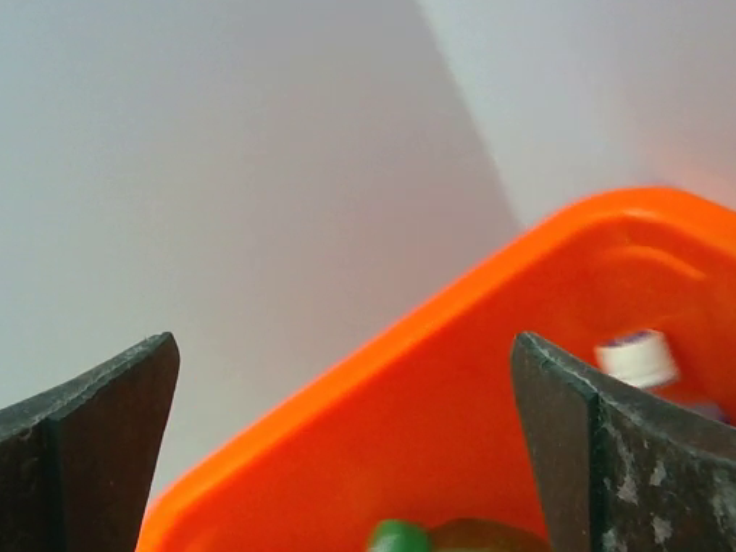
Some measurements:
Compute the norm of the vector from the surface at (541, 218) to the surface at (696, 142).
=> Roughly 7.4 in
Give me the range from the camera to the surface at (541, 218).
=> Roughly 16.0 in
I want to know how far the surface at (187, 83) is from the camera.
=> Roughly 12.7 in
